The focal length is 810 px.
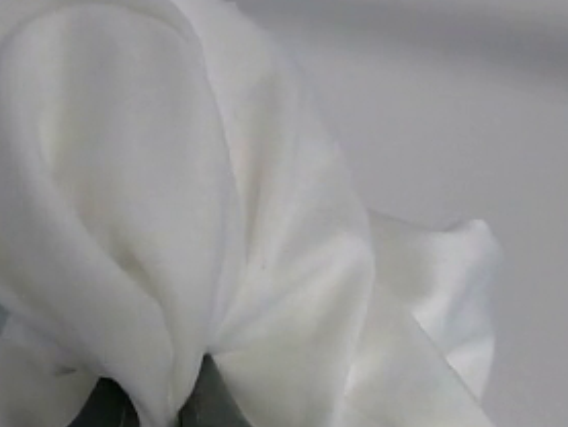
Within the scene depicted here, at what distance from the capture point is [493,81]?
1.758 feet

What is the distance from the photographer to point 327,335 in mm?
146

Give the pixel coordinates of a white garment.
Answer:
(109,183)

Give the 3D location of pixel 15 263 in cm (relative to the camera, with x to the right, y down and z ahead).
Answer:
(-4.6, 0.8, 13.2)

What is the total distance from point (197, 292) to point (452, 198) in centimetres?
38.3

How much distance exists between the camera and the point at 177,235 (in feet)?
0.447

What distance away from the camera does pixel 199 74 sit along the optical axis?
0.481 ft

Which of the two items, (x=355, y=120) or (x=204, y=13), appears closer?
(x=204, y=13)

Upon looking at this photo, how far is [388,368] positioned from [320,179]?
0.122 ft

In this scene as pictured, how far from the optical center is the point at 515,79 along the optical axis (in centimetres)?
54.1

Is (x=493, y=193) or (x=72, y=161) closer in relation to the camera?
(x=72, y=161)

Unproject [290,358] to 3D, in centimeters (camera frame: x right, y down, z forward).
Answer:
(0.1, 2.6, 14.3)

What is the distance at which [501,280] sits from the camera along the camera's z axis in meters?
0.488

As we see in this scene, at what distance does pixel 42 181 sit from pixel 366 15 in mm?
425

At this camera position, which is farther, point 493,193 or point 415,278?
point 493,193

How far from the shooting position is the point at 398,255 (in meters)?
0.168

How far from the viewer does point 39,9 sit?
14.4 centimetres

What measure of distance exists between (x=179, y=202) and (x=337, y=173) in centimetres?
3.4
